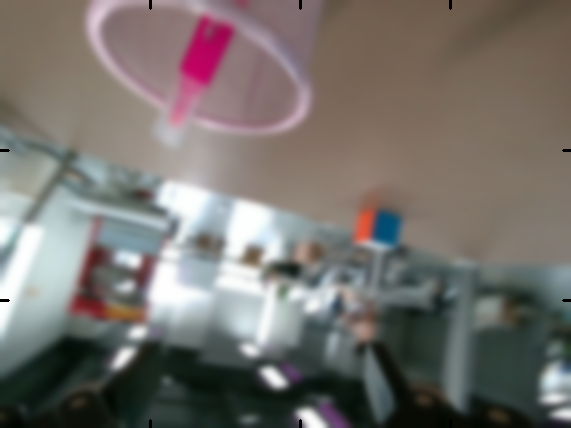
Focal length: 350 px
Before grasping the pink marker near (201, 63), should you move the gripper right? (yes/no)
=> no
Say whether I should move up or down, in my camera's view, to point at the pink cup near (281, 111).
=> up
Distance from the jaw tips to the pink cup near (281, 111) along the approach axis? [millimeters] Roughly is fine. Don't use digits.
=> twenty-seven millimetres
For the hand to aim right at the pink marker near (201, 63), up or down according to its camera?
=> up
